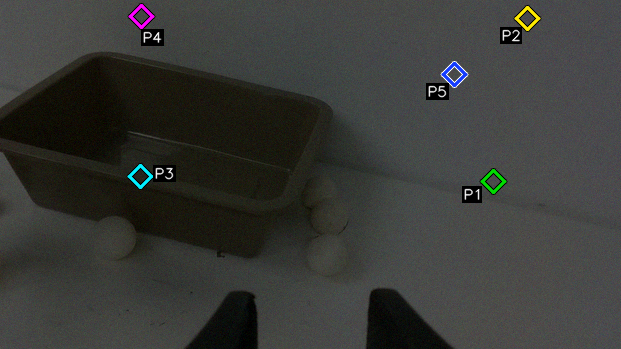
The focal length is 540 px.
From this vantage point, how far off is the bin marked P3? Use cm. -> 47.6 cm
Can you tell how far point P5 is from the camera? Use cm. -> 60.5 cm
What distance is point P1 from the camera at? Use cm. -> 67.3 cm
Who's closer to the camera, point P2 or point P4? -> Point P2
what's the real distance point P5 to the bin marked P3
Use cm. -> 35.1 cm
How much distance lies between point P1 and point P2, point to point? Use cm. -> 20.1 cm
